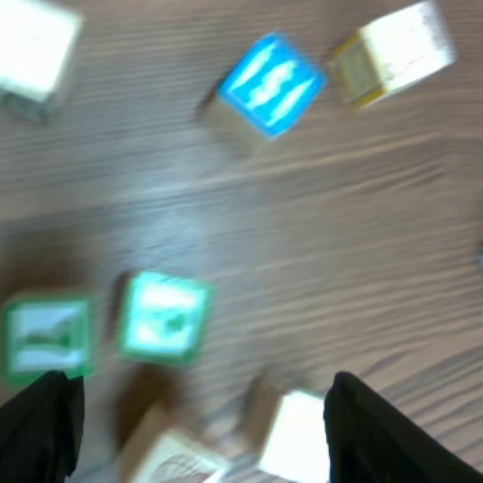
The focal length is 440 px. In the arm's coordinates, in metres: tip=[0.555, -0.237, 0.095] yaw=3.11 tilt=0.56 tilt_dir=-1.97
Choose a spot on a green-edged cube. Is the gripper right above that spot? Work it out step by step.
Green-edged cube: at (168, 301)
Spot straight below the gripper: (147, 346)
Error right in the image ≈ 0.007 m
Error up in the image ≈ 0.016 m
Image right, in the arm's axes = (cos(yaw), sin(yaw)) = (cos(3.11), sin(3.11)) = (-1.000, 0.032)
Image up, in the arm's axes = (-sin(yaw), cos(yaw)) = (-0.032, -1.000)
Move = error right × image right + error up × image up = 0.007 × (-1.000, 0.032) + 0.016 × (-0.032, -1.000) = (-0.008, -0.016) m
Target = tip + move = (0.555, -0.237) + (-0.008, -0.016) = (0.547, -0.253) m
Distance to move = √((-0.008)² + (-0.016)²) = 0.018 m
Lined up (within 0.02 m)? 0.018 < 0.02, so yes
